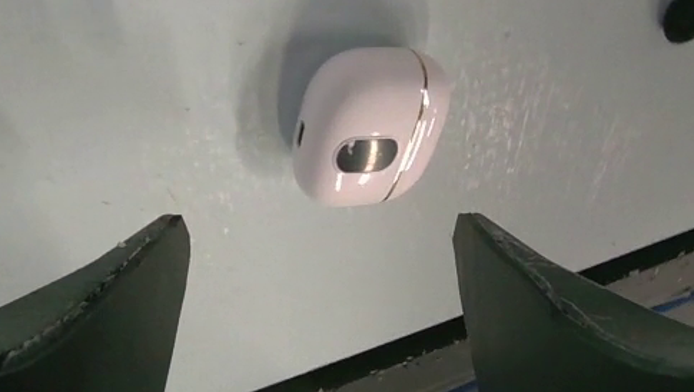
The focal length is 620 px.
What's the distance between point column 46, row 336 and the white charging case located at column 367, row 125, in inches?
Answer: 4.3 in
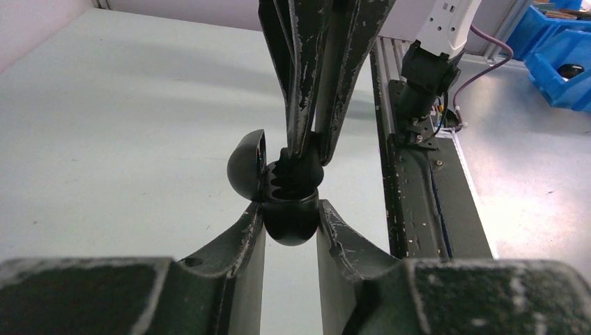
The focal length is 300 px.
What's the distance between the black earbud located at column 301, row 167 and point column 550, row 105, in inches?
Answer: 31.6 in
